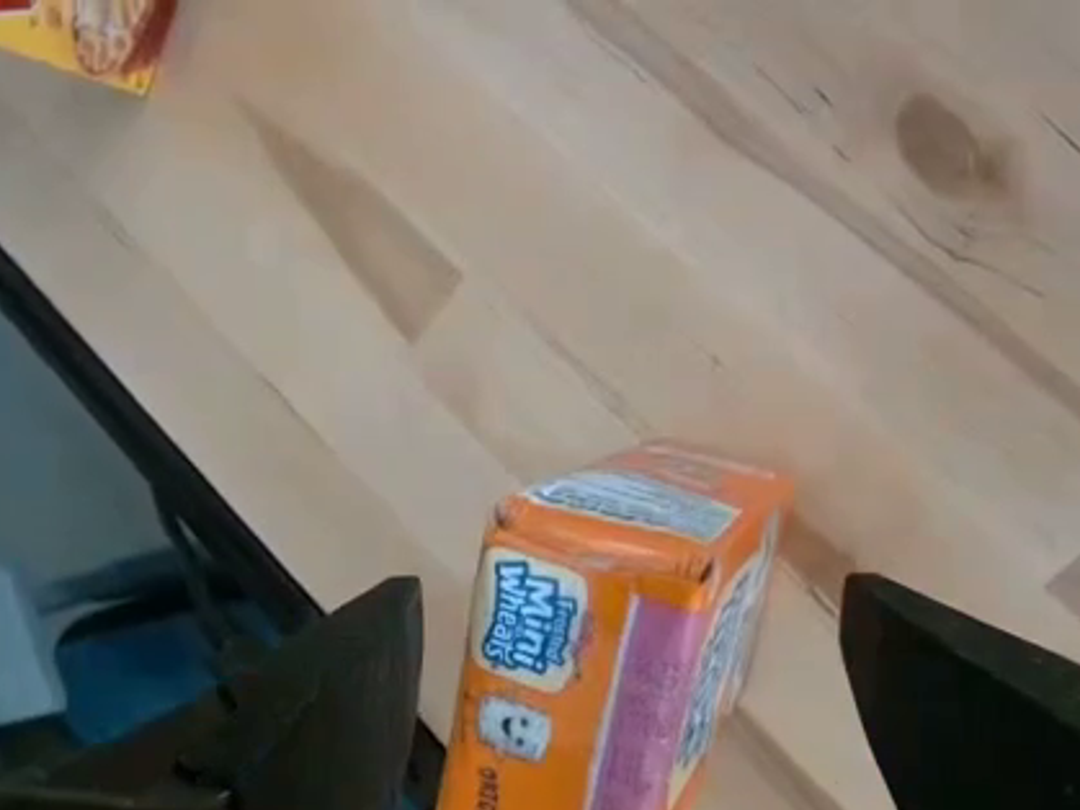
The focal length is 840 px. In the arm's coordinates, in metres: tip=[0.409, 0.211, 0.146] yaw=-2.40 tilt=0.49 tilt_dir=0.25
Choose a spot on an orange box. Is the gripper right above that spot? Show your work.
Orange box: pixel (630, 550)
Going straight down, the gripper lands at: (714, 553)
Gap right in the image ≈ -0.013 m
Gap up in the image ≈ -0.001 m
Image right, in the arm's axes = (cos(yaw), sin(yaw)) = (cos(-2.40), sin(-2.40)) = (-0.737, -0.675)
Image up, in the arm's axes = (-sin(yaw), cos(yaw)) = (0.675, -0.737)
Move = gap right * image right + gap up * image up = -0.013 * (-0.737, -0.675) + (-0.001) * (0.675, -0.737) = (0.009, 0.010) m
Goal = tip + move = (0.409, 0.211) + (0.009, 0.010) = (0.418, 0.221) m
Distance to move = sqrt(0.009^2 + 0.010^2) = 0.013 m
Lined up (within 0.02 m)? 0.013 < 0.02, so yes
